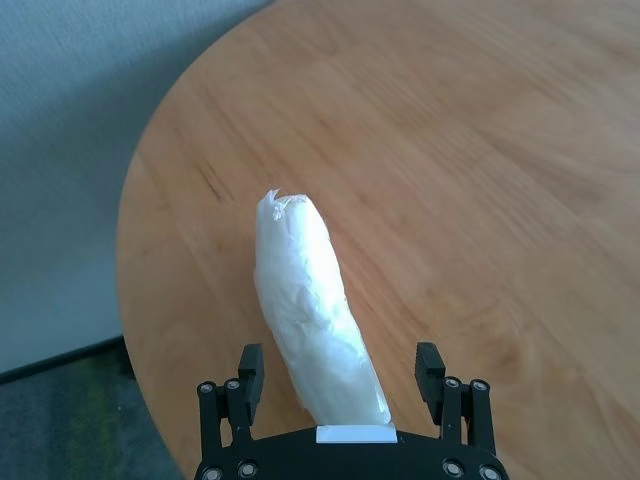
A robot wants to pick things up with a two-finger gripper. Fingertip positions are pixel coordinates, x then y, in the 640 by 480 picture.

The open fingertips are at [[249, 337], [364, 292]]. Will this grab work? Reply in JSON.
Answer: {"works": true}

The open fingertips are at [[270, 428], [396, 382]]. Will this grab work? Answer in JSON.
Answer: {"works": false, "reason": "off_balance"}

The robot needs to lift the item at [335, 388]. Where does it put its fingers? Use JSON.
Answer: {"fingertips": [[242, 318], [362, 281]]}

